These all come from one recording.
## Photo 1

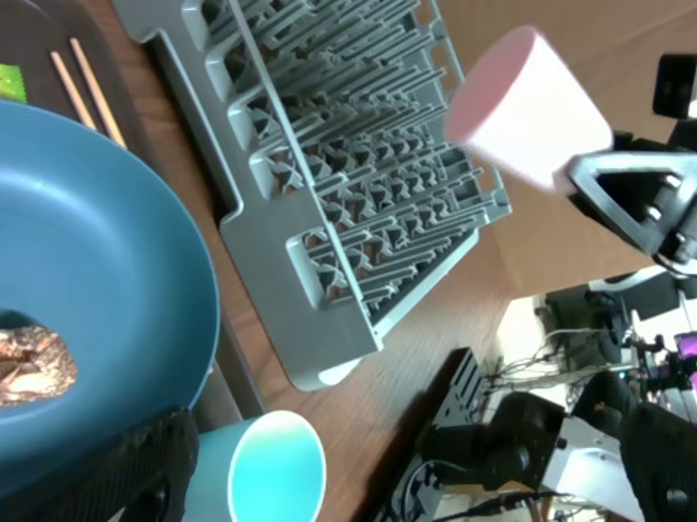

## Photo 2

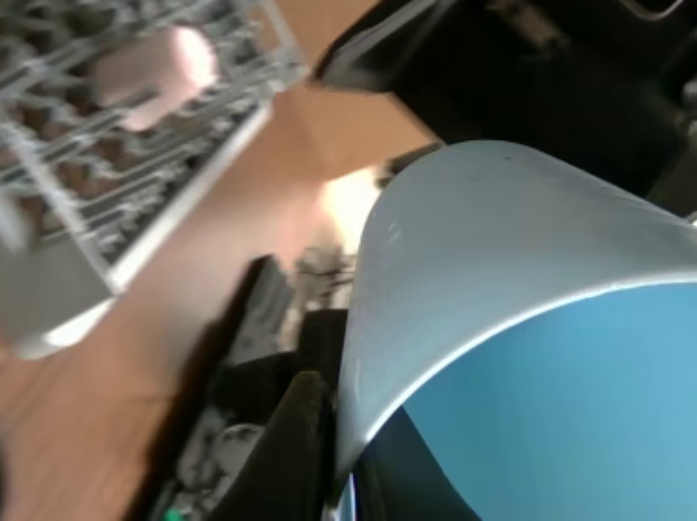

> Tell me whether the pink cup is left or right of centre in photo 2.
left
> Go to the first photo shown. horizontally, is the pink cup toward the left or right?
right
